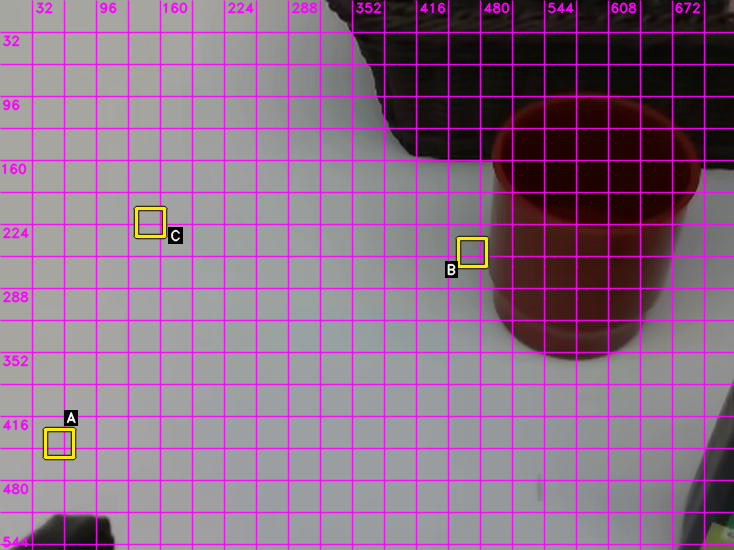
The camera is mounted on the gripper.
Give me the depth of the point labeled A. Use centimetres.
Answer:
About 36.9 centimetres.
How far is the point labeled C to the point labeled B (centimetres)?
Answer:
About 16.5 centimetres.
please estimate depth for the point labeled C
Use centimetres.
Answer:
About 44.4 centimetres.
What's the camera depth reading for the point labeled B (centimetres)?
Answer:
About 42.6 centimetres.
